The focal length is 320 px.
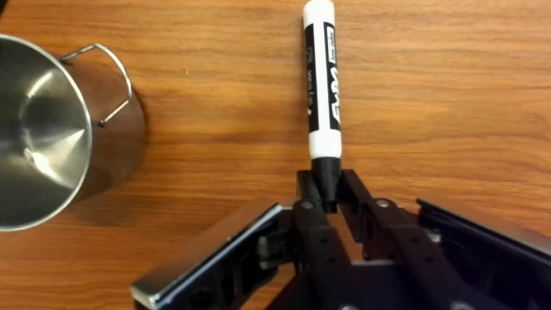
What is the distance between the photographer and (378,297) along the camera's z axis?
0.081 metres

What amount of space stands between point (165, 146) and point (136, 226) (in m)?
0.065

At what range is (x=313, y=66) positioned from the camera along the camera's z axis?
17.6 cm

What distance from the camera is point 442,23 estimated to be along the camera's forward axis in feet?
0.664

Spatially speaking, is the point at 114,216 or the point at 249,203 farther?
the point at 114,216

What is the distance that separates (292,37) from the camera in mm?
210

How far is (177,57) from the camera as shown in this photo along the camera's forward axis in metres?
0.216

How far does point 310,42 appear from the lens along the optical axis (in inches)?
7.04

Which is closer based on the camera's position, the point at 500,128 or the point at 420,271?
the point at 420,271

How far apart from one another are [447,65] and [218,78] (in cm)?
15.2

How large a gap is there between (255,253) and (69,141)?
184 mm

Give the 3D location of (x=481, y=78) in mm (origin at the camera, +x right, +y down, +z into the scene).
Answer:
(133, -51, 205)

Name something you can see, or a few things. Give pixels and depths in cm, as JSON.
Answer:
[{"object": "reddish-brown desk", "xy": [224, 107], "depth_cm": 21.9}, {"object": "grey metal pot", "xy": [118, 146], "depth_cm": 18.1}]

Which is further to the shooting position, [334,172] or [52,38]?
[52,38]

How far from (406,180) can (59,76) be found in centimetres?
24.7

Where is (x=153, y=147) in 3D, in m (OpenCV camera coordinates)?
(-0.088, -0.006, 0.225)

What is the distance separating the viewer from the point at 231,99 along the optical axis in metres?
0.217

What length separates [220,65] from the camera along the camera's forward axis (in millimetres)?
215
